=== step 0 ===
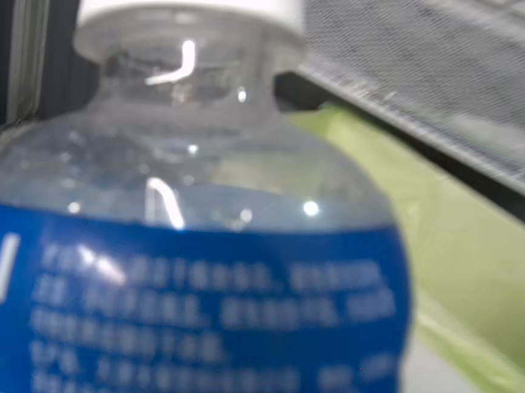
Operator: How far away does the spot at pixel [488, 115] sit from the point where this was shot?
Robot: I'd estimate 0.487 m.
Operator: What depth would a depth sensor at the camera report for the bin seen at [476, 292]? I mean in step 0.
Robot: The camera is 0.488 m from the bin seen at [476, 292].
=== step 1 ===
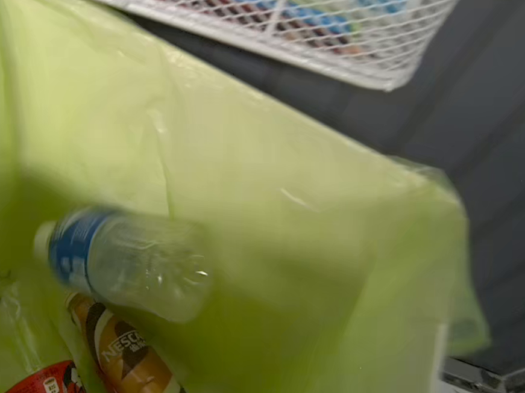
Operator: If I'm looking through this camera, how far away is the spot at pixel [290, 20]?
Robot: Roughly 0.194 m.
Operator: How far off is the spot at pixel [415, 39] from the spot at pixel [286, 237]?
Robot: ~0.116 m
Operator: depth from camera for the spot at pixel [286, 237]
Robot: It's 0.263 m away.
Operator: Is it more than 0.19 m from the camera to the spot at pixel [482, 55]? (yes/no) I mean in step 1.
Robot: Yes
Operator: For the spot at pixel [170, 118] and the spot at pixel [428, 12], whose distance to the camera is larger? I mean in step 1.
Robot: The spot at pixel [170, 118], I'd say.
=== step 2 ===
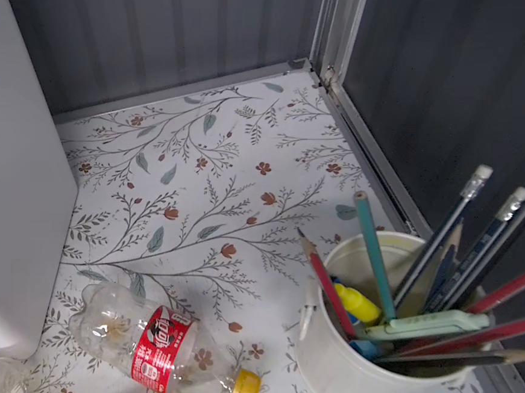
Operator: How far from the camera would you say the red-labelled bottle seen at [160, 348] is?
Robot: Estimated at 0.300 m.
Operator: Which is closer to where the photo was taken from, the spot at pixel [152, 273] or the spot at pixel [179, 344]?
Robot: That's the spot at pixel [179, 344].
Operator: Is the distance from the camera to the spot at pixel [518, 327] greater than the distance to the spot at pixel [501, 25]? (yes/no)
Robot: No
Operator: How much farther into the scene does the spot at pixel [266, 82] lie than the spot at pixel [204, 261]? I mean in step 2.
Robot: About 0.154 m further away.
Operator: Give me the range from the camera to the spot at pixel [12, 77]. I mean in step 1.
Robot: That's 0.252 m.
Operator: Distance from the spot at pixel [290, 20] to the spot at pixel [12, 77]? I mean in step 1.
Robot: They're about 0.194 m apart.
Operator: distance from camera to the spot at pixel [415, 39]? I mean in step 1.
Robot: About 0.206 m.
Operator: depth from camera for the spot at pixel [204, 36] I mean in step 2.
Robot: That's 0.536 m.
